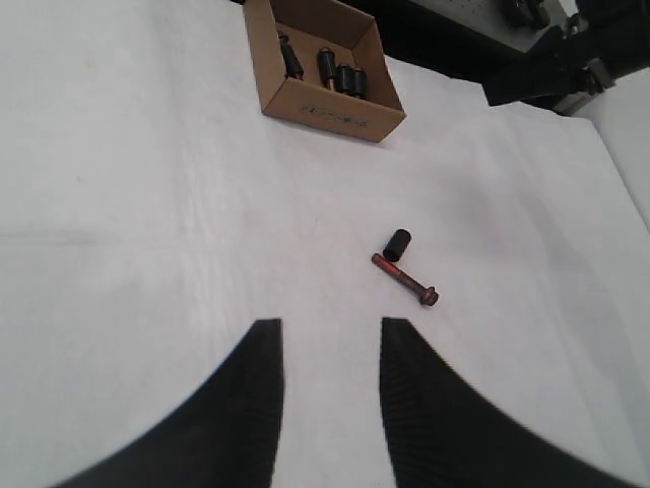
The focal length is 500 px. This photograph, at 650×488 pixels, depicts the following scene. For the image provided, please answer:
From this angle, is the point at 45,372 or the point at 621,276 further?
the point at 621,276

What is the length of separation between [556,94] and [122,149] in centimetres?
32.0

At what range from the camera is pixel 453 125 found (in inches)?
25.80

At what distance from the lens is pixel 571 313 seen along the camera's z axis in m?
0.59

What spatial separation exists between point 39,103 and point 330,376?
293 mm

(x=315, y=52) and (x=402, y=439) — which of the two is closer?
(x=402, y=439)

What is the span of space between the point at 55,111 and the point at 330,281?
0.811 feet

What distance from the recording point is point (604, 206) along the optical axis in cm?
77.5

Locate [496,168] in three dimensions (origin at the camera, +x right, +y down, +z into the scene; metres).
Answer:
(0.224, -0.071, 0.661)

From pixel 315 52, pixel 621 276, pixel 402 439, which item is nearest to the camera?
pixel 402 439

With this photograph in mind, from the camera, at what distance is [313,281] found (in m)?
0.42

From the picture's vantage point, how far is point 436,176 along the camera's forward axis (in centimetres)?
58.2

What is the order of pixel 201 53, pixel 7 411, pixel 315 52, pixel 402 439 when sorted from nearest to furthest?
pixel 402 439
pixel 7 411
pixel 201 53
pixel 315 52

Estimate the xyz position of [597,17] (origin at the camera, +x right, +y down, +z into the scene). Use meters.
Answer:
(0.175, -0.132, 0.327)

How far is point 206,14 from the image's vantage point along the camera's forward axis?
1.652 ft

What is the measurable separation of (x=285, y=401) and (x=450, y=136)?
1.359 feet

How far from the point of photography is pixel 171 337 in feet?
1.10

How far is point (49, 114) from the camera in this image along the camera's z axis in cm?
36.5

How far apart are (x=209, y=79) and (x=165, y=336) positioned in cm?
24.5

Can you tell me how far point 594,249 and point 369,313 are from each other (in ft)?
1.39

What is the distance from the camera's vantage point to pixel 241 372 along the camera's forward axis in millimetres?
90

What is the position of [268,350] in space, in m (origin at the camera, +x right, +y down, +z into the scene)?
(-0.011, 0.025, 0.098)
